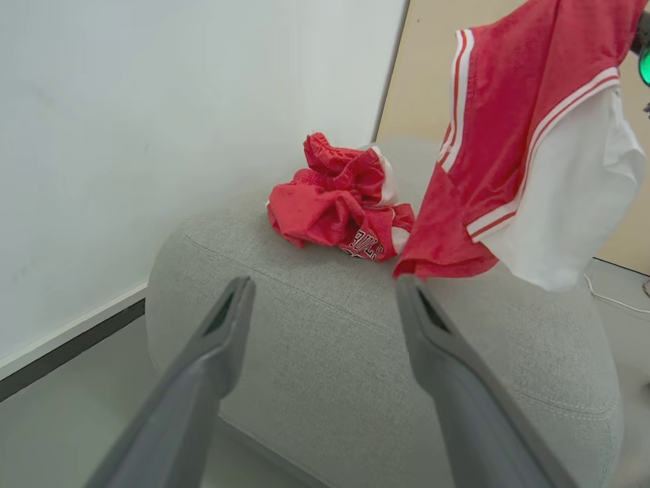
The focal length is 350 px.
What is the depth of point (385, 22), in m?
1.247
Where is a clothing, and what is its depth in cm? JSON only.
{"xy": [540, 167], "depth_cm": 24.1}
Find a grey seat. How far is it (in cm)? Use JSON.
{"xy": [327, 403], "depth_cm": 35.8}
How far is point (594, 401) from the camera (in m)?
0.309
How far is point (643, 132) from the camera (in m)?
1.160
